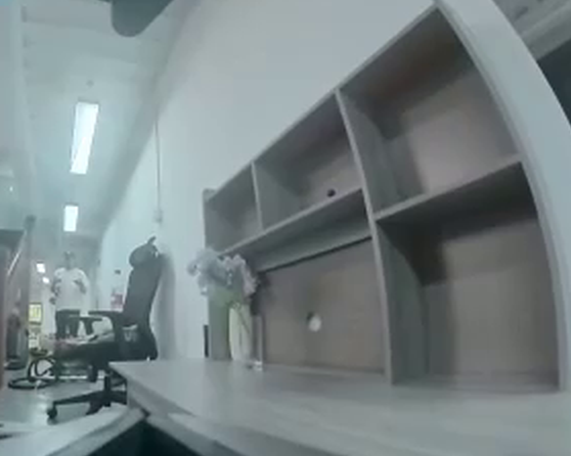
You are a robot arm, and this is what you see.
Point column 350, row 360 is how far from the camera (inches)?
Approx. 26.3 in
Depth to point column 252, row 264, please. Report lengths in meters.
Approx. 0.953 m
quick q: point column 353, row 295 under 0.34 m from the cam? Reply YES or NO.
NO
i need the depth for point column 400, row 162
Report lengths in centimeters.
Approx. 63.9 cm
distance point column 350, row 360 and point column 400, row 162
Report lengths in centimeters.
Approx. 41.6 cm
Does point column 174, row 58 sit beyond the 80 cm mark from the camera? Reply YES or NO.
YES
